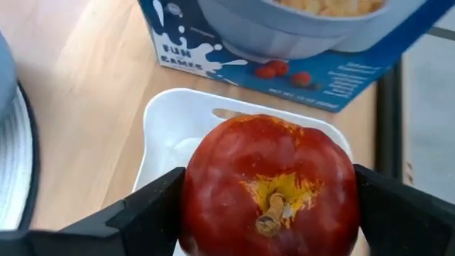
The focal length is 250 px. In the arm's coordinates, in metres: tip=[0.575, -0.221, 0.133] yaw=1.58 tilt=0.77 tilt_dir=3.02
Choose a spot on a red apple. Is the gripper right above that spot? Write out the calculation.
Red apple: at (269, 208)
Spot straight below the gripper: (264, 180)
Gap right in the picture ≈ -0.005 m
Gap up in the picture ≈ -0.015 m
Picture right, in the arm's axes = (cos(yaw), sin(yaw)) = (cos(1.58), sin(1.58)) = (-0.009, 1.000)
Picture up, in the arm's axes = (-sin(yaw), cos(yaw)) = (-1.000, -0.009)
Move = gap right · picture right + gap up · picture up = -0.005 · (-0.009, 1.000) + (-0.015) · (-1.000, -0.009) = (0.015, -0.005) m
Goal = tip + move = (0.575, -0.221) + (0.015, -0.005) = (0.590, -0.226) m
Distance to move = √(0.015² + (-0.005)²) = 0.016 m
Lined up (within 0.02 m)? 0.016 < 0.02, so yes
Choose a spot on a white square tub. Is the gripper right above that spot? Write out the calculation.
White square tub: at (171, 123)
Spot straight below the gripper: (264, 180)
Gap right in the picture ≈ -0.054 m
Gap up in the picture ≈ 0.061 m
Picture right, in the arm's axes = (cos(yaw), sin(yaw)) = (cos(1.58), sin(1.58)) = (-0.009, 1.000)
Picture up, in the arm's axes = (-sin(yaw), cos(yaw)) = (-1.000, -0.009)
Move = gap right · picture right + gap up · picture up = -0.054 · (-0.009, 1.000) + 0.061 · (-1.000, -0.009) = (-0.061, -0.055) m
Goal = tip + move = (0.575, -0.221) + (-0.061, -0.055) = (0.514, -0.276) m
Distance to move = √((-0.061)² + (-0.055)²) = 0.082 m
Lined up (within 0.02 m)? 0.082 ≥ 0.02, so no
